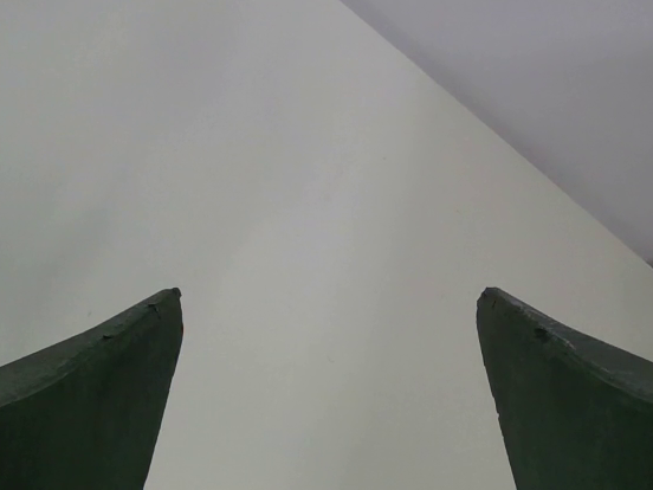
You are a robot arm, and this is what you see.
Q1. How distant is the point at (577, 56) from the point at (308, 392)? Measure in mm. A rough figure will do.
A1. 488 mm.

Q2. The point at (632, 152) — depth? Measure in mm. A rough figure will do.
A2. 654 mm.

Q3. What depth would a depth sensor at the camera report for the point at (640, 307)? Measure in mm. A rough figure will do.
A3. 712 mm.

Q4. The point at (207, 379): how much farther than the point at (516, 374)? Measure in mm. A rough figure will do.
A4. 216 mm.

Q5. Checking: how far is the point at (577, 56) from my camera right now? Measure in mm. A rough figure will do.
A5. 575 mm.

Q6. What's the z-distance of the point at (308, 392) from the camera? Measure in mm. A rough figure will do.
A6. 371 mm.

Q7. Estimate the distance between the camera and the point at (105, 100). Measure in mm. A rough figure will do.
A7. 373 mm.

